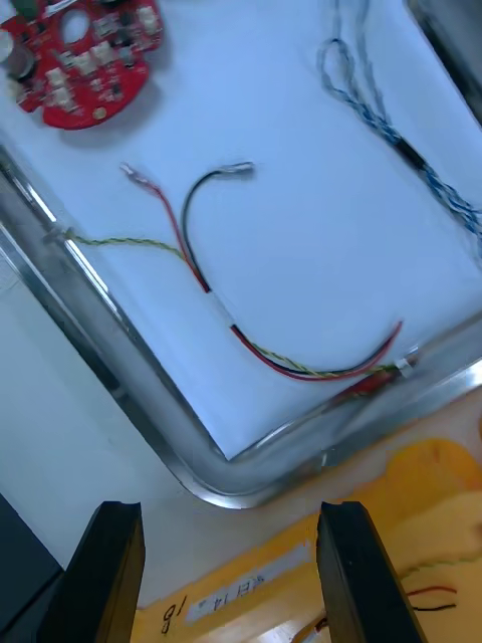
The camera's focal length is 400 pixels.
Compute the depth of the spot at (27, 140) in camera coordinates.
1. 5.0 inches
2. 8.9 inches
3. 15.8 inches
2
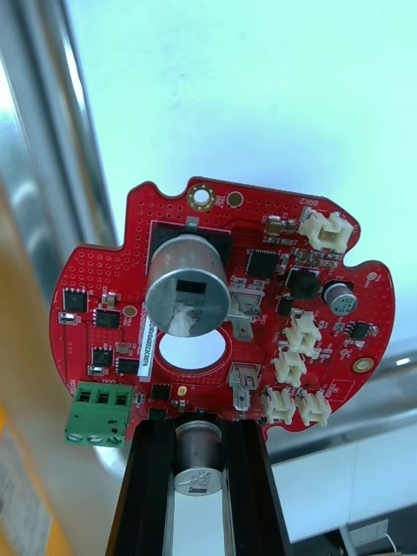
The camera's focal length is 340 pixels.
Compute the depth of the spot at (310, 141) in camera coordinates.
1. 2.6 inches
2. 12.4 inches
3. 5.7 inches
3
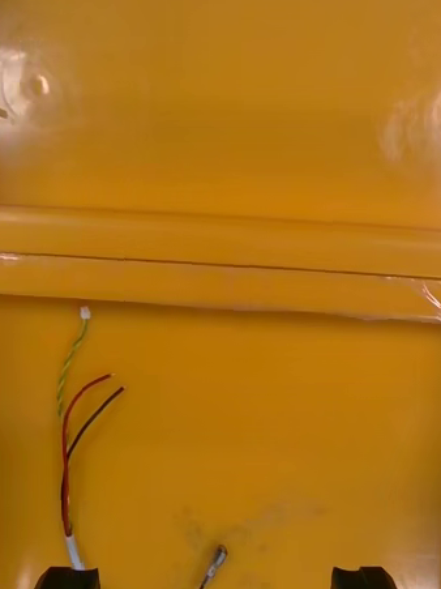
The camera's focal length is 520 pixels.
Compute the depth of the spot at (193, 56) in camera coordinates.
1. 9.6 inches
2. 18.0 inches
1
